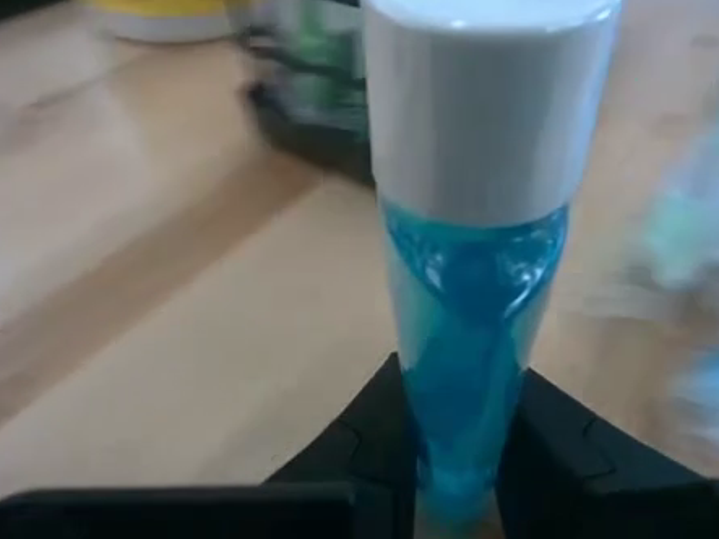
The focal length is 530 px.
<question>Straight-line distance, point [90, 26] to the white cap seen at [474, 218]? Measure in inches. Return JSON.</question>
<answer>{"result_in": 11.6}</answer>
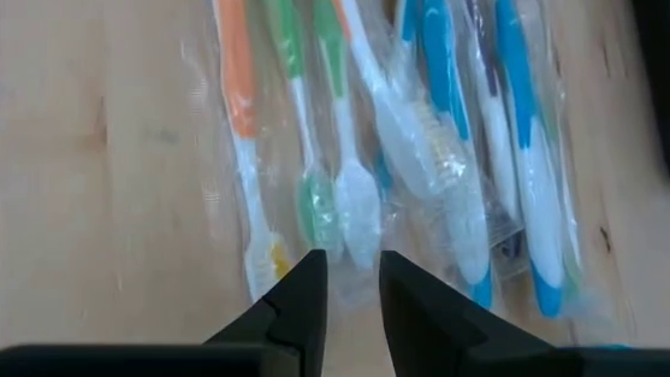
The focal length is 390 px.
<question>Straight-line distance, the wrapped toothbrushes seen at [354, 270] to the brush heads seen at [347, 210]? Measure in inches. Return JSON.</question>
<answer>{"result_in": 0.8}</answer>
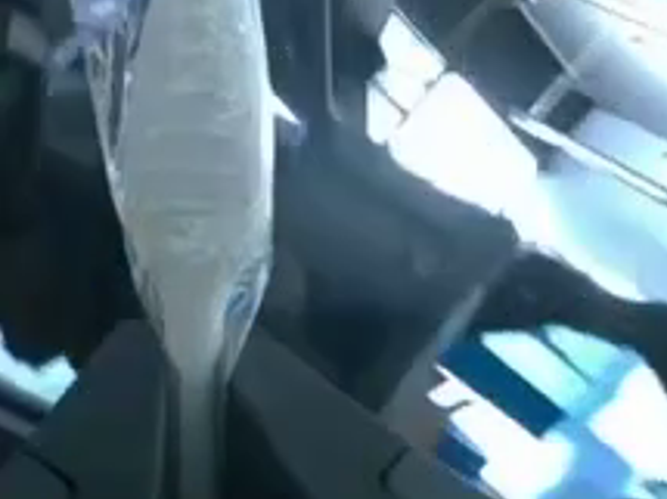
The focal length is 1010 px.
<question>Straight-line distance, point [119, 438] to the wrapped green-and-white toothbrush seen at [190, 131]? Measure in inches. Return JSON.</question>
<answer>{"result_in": 1.3}</answer>
